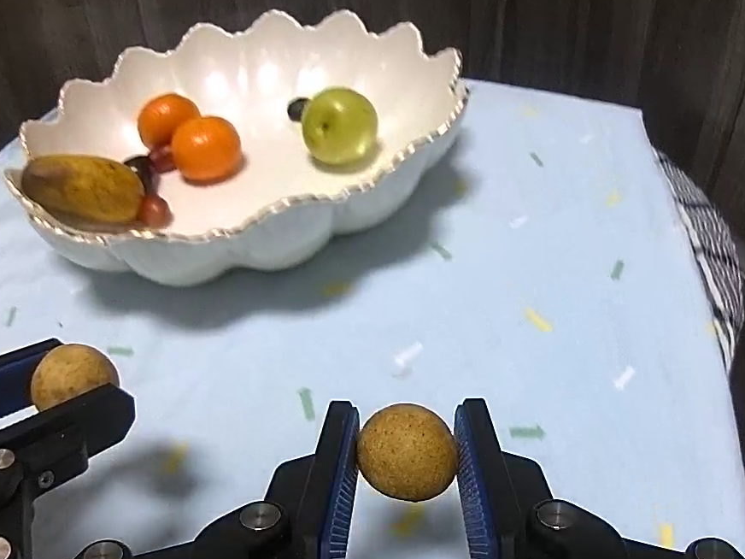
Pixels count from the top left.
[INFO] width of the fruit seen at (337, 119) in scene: 4.7 cm
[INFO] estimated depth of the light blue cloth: 26.0 cm
